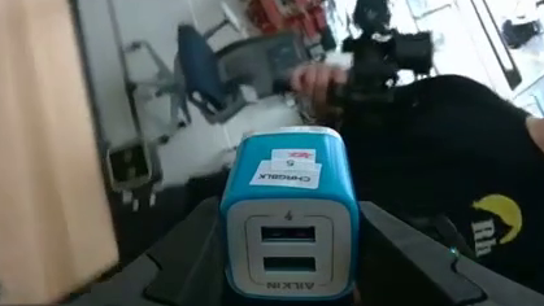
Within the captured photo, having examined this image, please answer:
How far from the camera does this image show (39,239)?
0.349 m

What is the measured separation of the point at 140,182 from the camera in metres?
0.437

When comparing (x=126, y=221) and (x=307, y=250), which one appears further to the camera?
(x=126, y=221)

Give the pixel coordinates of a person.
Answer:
(506, 195)

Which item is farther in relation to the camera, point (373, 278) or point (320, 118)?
point (320, 118)

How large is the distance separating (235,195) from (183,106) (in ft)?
8.680

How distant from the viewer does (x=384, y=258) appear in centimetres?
8.2

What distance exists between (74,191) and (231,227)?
373 mm

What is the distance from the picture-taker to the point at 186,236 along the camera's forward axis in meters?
0.082

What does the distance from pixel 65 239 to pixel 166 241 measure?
0.351 meters

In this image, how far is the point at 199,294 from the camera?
7.1 cm

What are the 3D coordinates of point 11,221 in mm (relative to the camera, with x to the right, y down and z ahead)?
(-211, 55, 328)

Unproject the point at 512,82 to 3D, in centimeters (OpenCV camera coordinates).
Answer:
(223.0, -66.1, 400.2)

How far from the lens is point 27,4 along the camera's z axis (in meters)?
0.451

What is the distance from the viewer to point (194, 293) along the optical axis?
0.218 feet

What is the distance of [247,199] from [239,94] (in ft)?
7.937

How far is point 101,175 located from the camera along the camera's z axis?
0.464m

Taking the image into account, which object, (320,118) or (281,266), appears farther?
(320,118)
